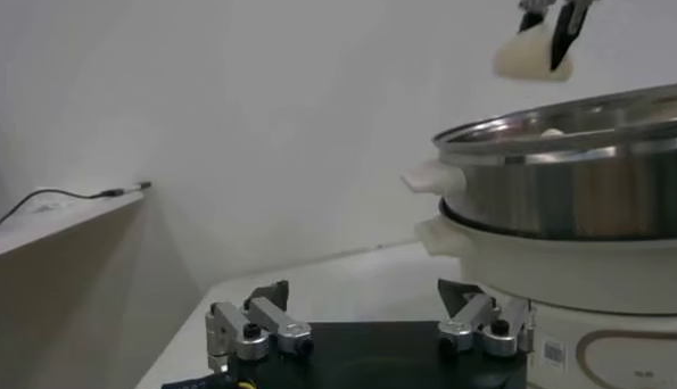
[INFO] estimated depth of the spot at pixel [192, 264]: 75.8 cm
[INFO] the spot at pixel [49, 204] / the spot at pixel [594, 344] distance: 86.3 cm
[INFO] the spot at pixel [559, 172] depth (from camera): 24.5 cm
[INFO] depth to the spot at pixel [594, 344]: 26.1 cm
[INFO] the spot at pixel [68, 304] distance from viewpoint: 78.4 cm
